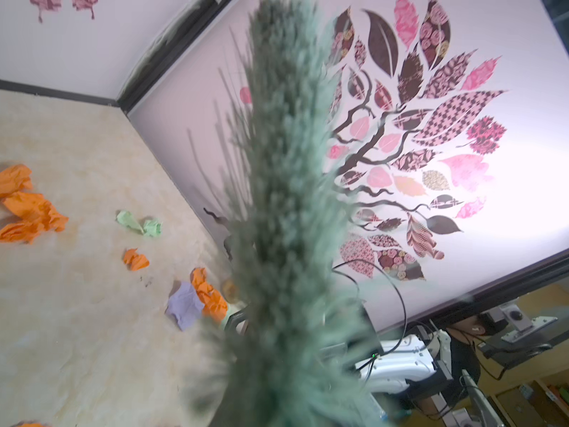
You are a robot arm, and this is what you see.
**How far is the spot at pixel (76, 297) away from the spot at pixel (489, 290)? Use mm. Just the number.**
945

**How far is the spot at pixel (17, 131) away from the spot at pixel (33, 248)? Use mm. Just the number.**
207

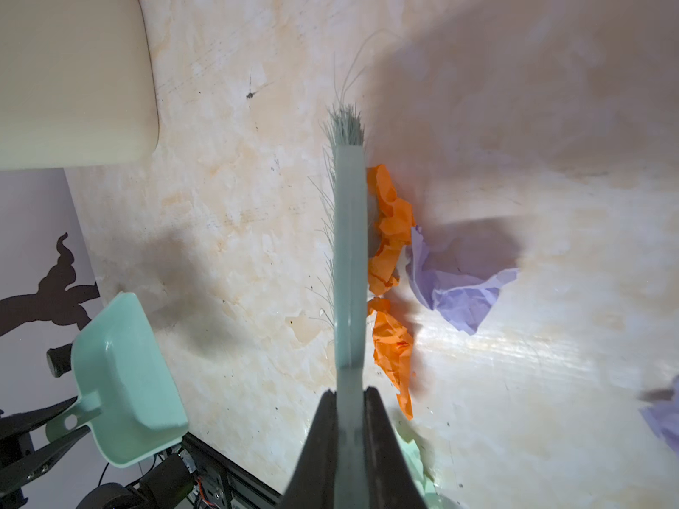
**How far is the spot at pixel (63, 80) away from the spot at pixel (175, 236)? Use mm. Just the number.**
168

**How far is the spot at pixel (31, 444) away from the spot at pixel (646, 289)? Use mm. Just the number.**
553

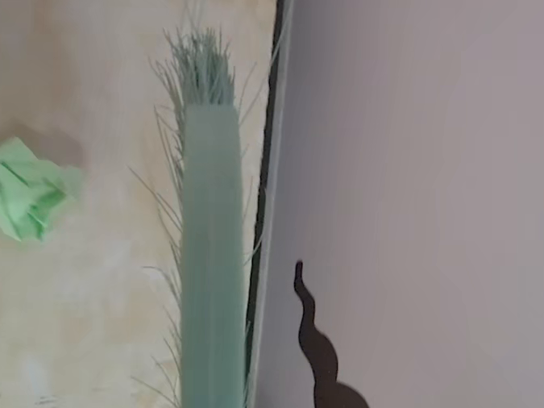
**How far is the spot at pixel (523, 166) away from the spot at pixel (484, 81)? Use mm. Just the number.**
60

**How far is the spot at pixel (375, 184) away from the spot at pixel (362, 234)? Use mm. Just the number.**
36

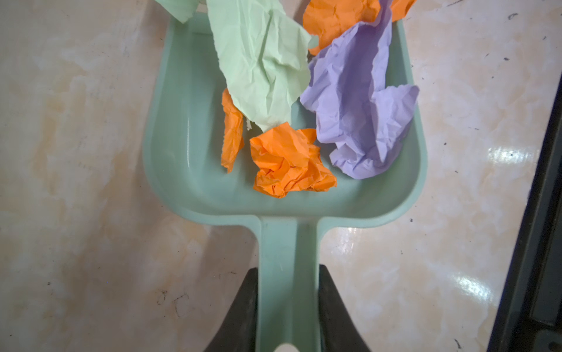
**How far is the spot at pixel (358, 117) away from the spot at pixel (126, 164)? Use mm. Just the number.**
158

**How far is the spot at pixel (253, 270) away from the spot at pixel (334, 48)? Use mm. Just the number.**
126

